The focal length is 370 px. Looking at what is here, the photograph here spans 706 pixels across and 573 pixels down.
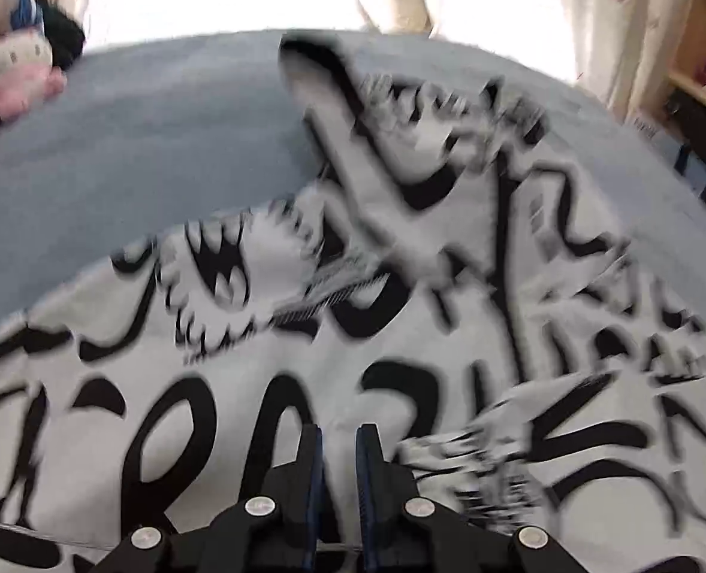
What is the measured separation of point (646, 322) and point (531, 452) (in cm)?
14.1

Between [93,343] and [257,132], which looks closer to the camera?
[93,343]

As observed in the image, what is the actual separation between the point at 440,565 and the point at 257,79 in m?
0.440

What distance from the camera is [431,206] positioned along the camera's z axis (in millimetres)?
197

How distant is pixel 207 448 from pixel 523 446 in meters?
0.125

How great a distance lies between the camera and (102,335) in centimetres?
14.3

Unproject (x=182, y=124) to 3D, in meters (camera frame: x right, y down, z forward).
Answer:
(-0.150, -0.152, 0.286)

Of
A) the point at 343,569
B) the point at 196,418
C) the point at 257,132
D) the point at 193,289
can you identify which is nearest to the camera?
the point at 343,569

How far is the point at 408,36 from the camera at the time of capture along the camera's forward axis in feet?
2.014

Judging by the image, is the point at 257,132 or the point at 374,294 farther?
the point at 257,132

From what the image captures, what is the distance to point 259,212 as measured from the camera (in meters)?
0.195

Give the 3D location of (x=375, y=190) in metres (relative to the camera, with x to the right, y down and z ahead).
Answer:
(0.012, -0.053, 0.196)

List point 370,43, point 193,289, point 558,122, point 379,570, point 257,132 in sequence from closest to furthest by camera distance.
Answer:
1. point 379,570
2. point 193,289
3. point 257,132
4. point 558,122
5. point 370,43

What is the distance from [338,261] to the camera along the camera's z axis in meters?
0.179

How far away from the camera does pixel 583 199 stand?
0.698ft

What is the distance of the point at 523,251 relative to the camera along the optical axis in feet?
0.643

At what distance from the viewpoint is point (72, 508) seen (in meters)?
0.088

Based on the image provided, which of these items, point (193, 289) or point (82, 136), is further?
point (82, 136)

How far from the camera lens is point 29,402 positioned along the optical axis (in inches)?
4.48

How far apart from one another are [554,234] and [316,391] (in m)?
0.171

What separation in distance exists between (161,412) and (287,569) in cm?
8.9

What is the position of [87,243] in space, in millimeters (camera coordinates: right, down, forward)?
(-165, -34, 187)
